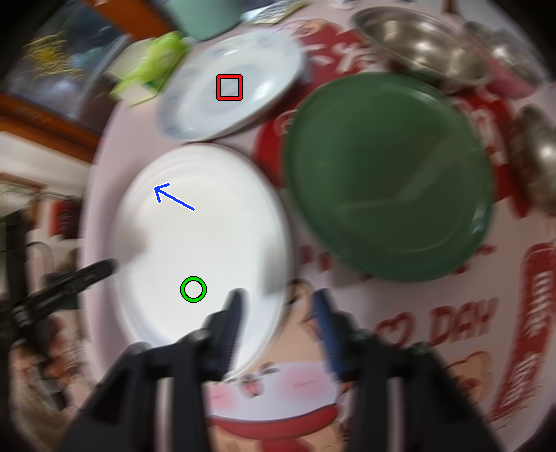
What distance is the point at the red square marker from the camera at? It's roughly 19.5cm from the lens.
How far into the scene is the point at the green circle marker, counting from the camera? That's 17.8cm.
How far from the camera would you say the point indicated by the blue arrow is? It's roughly 20.1cm from the lens.
